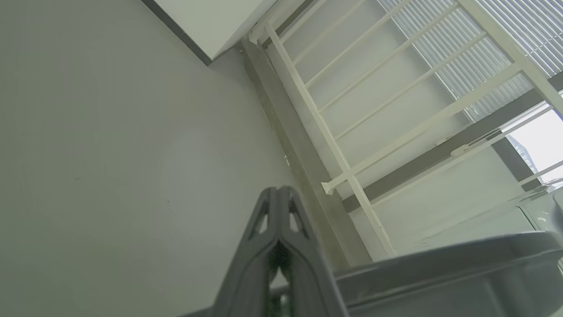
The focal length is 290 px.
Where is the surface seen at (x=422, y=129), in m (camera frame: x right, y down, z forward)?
(0.566, -0.114, 1.157)

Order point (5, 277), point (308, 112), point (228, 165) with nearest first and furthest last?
1. point (5, 277)
2. point (228, 165)
3. point (308, 112)

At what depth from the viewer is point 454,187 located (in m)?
1.16

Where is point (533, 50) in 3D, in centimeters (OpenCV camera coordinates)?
(86.3, -36.9, 94.7)

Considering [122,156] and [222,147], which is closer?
[122,156]

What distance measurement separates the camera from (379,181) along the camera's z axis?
1.31 m

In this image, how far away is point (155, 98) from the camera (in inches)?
39.92

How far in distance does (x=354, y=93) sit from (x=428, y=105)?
0.33 metres

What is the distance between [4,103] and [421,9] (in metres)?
1.45

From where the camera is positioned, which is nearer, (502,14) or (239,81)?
(502,14)

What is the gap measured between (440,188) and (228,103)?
101.4cm

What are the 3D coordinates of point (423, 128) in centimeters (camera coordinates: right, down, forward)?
(56.9, -12.2, 115.7)

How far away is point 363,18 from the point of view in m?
1.36

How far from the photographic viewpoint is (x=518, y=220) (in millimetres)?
364

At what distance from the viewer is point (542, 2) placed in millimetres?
928

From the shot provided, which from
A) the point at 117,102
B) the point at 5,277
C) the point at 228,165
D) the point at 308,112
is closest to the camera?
the point at 5,277

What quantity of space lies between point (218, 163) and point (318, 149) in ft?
1.96

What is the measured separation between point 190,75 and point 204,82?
0.08m

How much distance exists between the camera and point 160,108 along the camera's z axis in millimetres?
1003

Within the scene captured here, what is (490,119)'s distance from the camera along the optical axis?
1.08 m

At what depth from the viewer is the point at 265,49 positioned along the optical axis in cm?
174.9

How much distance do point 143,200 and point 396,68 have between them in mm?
1128
